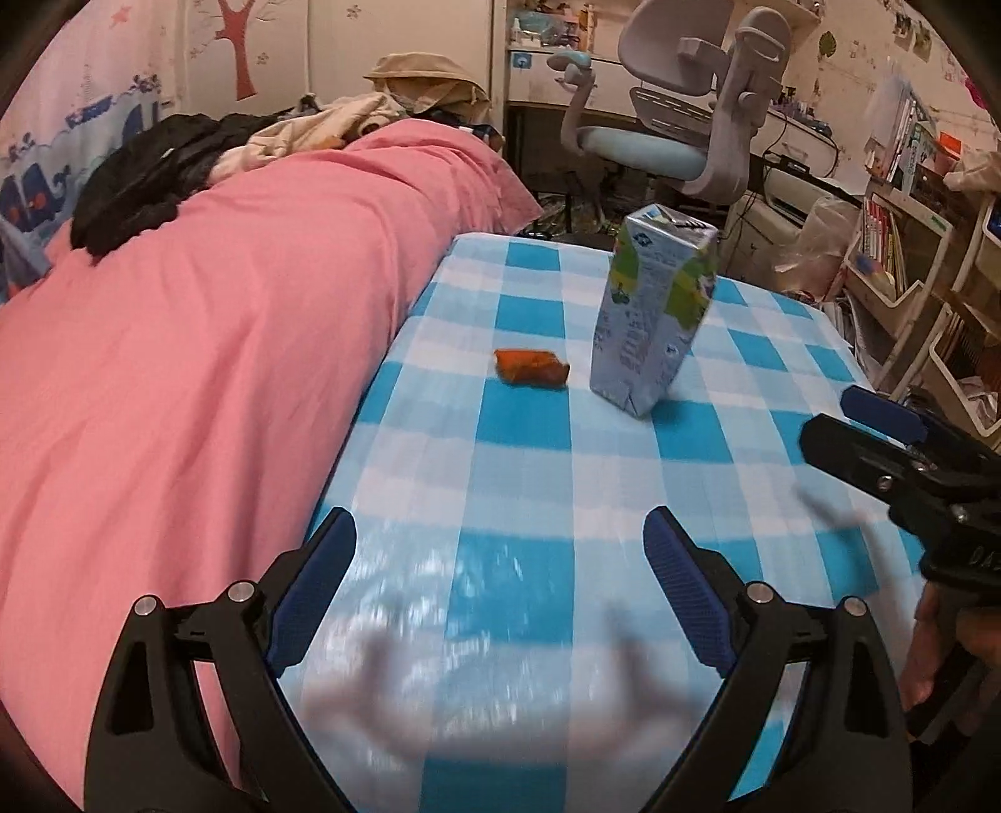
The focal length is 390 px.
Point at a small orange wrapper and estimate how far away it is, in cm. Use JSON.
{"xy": [530, 366], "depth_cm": 24.2}
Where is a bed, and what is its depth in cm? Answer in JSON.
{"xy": [207, 326], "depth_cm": 20.1}
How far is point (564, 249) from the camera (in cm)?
39.8
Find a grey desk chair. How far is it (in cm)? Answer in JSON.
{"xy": [676, 126], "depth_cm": 53.7}
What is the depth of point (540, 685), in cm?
12.6
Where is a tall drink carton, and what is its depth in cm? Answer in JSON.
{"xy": [654, 313], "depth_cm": 19.9}
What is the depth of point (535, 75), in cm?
83.0
